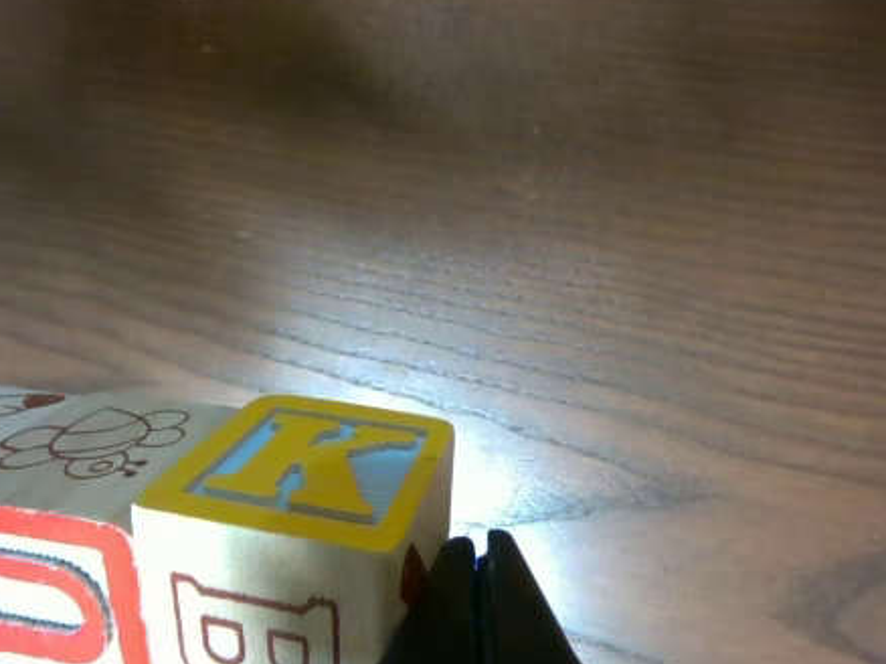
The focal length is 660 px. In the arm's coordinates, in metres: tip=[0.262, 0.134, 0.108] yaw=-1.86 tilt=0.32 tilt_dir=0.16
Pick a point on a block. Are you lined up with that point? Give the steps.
Block: pixel (292, 523)
Spot straight below the gripper: (517, 404)
Offset right in the picture ≈ -0.017 m
Offset up in the picture ≈ 0.017 m (measured in the arm's xy plane; from this camera angle, the point appears below the landing spot)
Picture right, in the arm's axes = (cos(yaw), sin(yaw)) = (cos(-1.86), sin(-1.86)) = (-0.285, -0.958)
Picture up, in the arm's axes = (-sin(yaw), cos(yaw)) = (0.958, -0.285)
Move = offset right × picture right + offset up × picture up = -0.017 × (-0.285, -0.958) + 0.017 × (0.958, -0.285) = (0.021, 0.011) m
New position = tip + move = (0.262, 0.134) + (0.021, 0.011) = (0.283, 0.145) m
Length of the move = √(0.021² + 0.011²) = 0.024 m
Lined up (within 0.02 m)? 0.024 ≥ 0.02, so no
